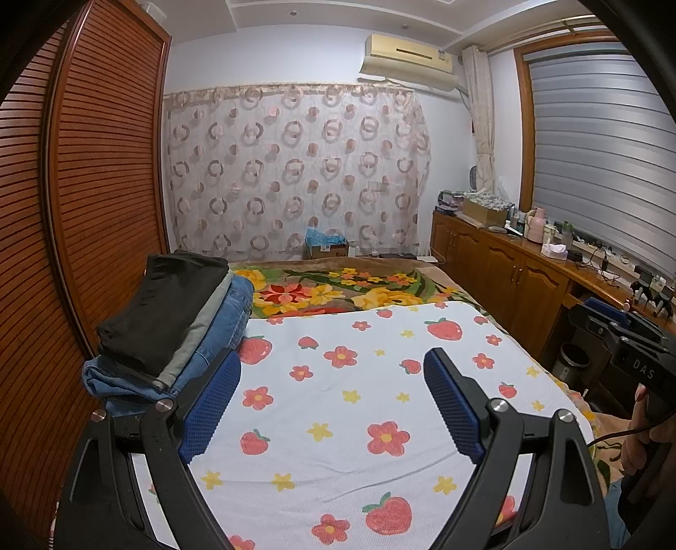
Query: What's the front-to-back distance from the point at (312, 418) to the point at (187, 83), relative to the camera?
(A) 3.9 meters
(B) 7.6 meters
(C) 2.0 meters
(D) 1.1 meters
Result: D
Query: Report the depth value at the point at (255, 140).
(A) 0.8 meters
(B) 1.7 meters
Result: B
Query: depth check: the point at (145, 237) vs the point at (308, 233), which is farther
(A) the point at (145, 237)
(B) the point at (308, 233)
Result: B
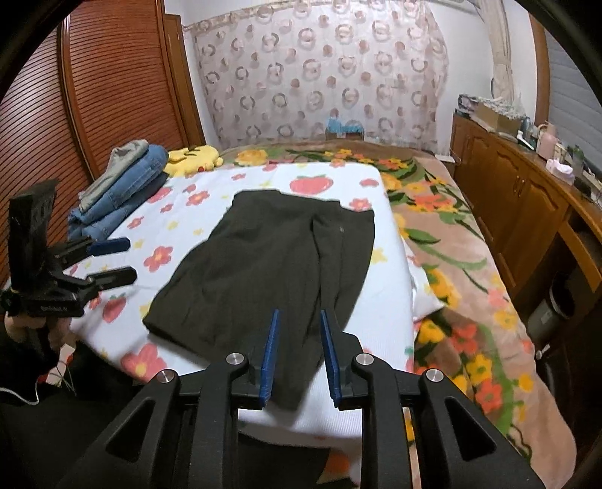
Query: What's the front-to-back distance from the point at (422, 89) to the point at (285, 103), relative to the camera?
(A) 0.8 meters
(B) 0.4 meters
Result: B
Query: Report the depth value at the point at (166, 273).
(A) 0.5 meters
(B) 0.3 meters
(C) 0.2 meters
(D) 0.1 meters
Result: B
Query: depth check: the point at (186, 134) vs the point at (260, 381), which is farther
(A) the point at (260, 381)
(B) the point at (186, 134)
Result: B
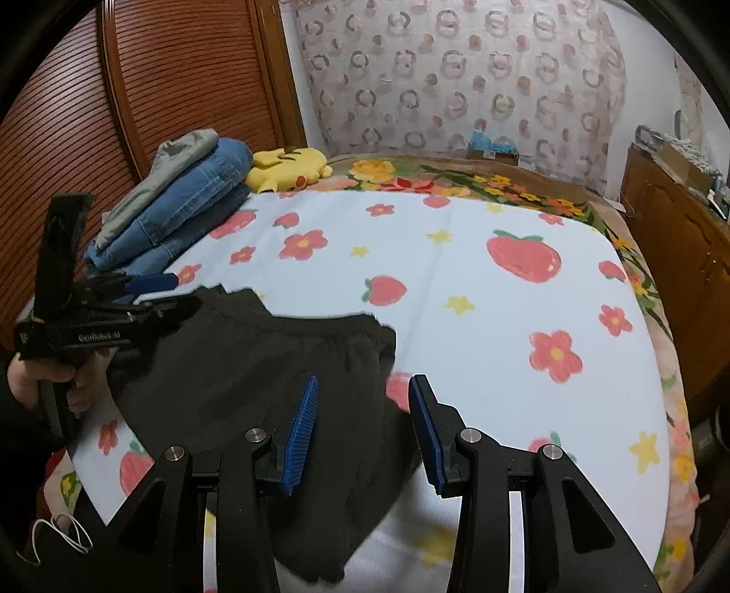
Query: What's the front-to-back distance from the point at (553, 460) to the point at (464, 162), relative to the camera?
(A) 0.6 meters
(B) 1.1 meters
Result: B
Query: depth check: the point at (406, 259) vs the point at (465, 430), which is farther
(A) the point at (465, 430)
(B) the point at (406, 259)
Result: B
